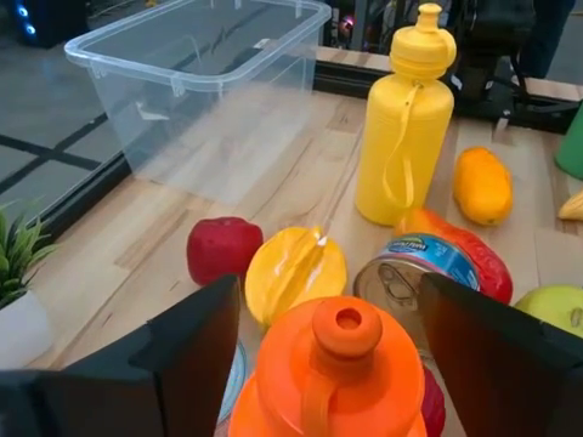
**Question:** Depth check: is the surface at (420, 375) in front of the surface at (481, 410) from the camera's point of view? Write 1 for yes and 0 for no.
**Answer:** 0

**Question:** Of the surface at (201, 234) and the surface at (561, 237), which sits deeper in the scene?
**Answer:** The surface at (561, 237).

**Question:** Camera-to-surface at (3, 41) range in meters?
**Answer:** 3.067 m.

